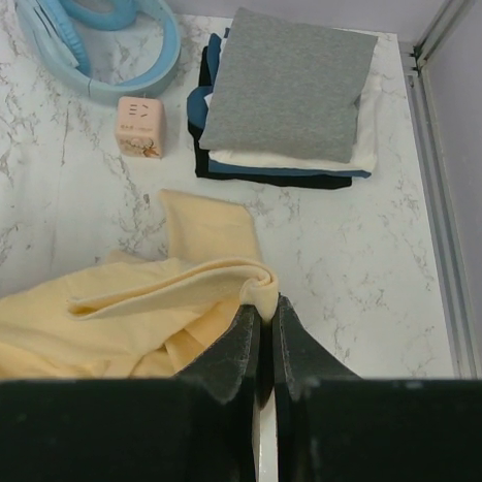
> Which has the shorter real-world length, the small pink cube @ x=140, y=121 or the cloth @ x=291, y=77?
small pink cube
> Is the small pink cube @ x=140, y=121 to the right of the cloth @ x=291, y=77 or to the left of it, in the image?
left
